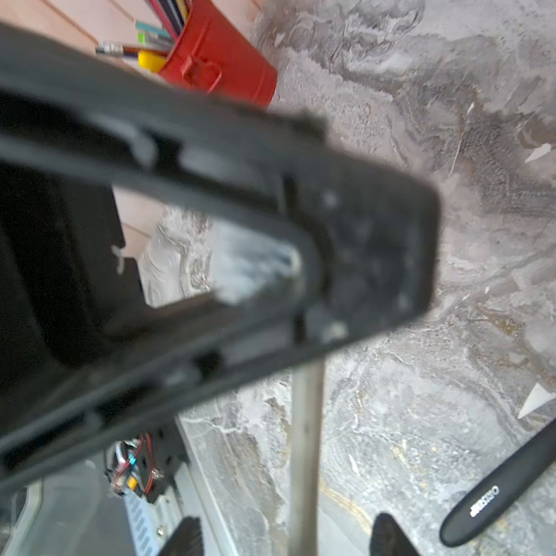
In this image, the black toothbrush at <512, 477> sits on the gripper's right.
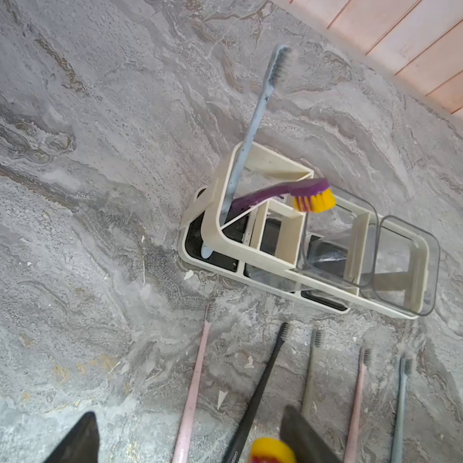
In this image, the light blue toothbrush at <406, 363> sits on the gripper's right.
